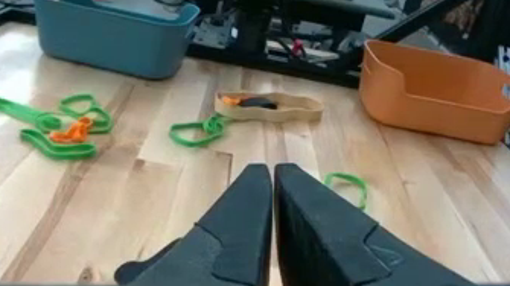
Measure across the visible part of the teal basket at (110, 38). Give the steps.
Actual size: about 19.1 cm
Edge pixels: (35, 14), (188, 45)
Size in the image = sqrt((188 - 35)^2 + (45 - 14)^2) = 156 px
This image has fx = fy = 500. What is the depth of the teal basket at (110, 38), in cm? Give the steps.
Depth = focal length * actual size / size in the image = 500 * 19.1 / 156 = 61.2 cm
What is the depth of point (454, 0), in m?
0.701
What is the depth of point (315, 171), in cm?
49.3
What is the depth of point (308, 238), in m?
0.076
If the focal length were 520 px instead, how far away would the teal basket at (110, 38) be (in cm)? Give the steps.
Depth = focal length * actual size / size in the image = 520 * 19.1 / 156 = 63.7 cm
